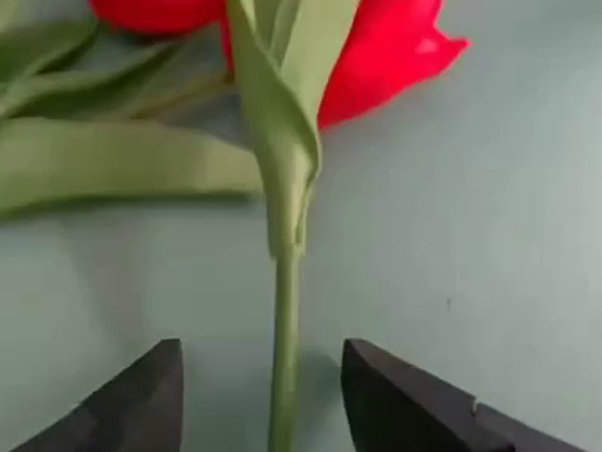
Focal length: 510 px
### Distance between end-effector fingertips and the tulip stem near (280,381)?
around 0.7 centimeters

